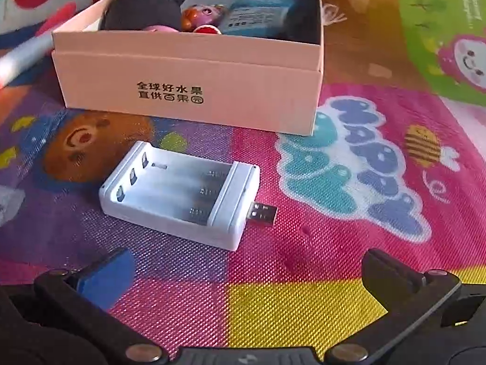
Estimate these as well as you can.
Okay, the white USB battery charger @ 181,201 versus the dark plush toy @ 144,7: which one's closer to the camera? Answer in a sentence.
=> I'd say the white USB battery charger.
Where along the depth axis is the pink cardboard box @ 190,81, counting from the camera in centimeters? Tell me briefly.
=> About 22.7cm.
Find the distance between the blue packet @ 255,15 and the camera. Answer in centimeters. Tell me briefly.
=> Depth: 29.8cm.
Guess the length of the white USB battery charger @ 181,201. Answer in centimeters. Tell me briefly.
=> About 9.1cm, I think.
